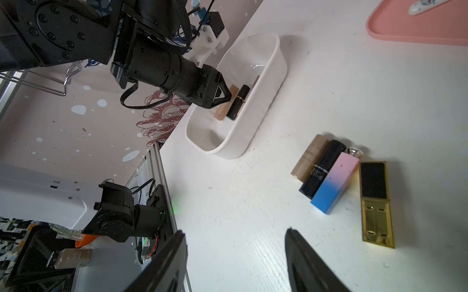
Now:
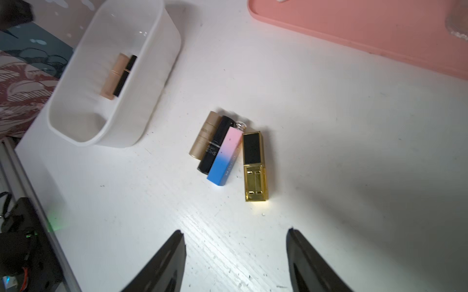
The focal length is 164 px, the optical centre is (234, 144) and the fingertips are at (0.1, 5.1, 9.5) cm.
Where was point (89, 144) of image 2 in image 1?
[210, 153]
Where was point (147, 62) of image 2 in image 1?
[260, 89]
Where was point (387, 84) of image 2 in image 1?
out of view
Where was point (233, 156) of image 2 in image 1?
[345, 185]
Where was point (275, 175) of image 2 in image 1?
[405, 219]
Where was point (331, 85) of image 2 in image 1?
out of view
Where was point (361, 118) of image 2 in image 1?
out of view
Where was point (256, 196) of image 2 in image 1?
[378, 239]
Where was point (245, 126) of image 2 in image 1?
[362, 153]
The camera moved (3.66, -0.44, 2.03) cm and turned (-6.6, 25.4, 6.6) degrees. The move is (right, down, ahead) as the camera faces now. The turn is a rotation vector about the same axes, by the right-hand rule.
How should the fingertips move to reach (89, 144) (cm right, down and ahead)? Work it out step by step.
Match in image 1: (210, 153)
Lens distortion: small
With the camera's turn undone = (210, 153) rotated by (6.6, -25.4, -6.6) degrees = (125, 142)
Parallax in x = 125 - 89 = 36 px
Pixels from centre = 125 - 234 = -109 px
Depth = (focal length * move right - pixels from centre * move ahead) / parallax = (164 * 3.66 - (-109) * 2.03) / 36 = (600.24 - (-221.27)) / 36 = 821.51 / 36 = 22.8 cm
Right of the camera = (x - centre x) * depth / focal length = (89 - 234) * 22.8 / 164 = -20.2 cm
Down from the camera = (y - centre y) * depth / focal length = (144 - 144) * 22.8 / 164 = 0.0 cm
From the fingertips = (right, down, depth) - fingertips = (-20.2, 0.0, 22.8) - (0.1, 5.1, 9.5) = (-20.3, -5.1, 13.3) cm
Would the fingertips close on that exact spot? no
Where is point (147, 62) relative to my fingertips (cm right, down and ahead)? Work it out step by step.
Match in image 1: (260, 89)
Lens distortion: small
With the camera's turn undone = (260, 89) rotated by (6.6, -25.4, -6.6) degrees = (177, 66)
Parallax in x = 177 - 147 = 30 px
Pixels from centre = 177 - 234 = -57 px
Depth = (focal length * move right - pixels from centre * move ahead) / parallax = (164 * 3.66 - (-57) * 2.03) / 30 = (600.24 - (-115.71)) / 30 = 715.95 / 30 = 23.9 cm
Right of the camera ≈ -12.8 cm
Down from the camera ≈ -11.2 cm
From the fingertips = (right, down, depth) - fingertips = (-12.8, -11.2, 23.9) - (0.1, 5.1, 9.5) = (-12.9, -16.3, 14.4) cm
Would the fingertips close on that exact spot? no
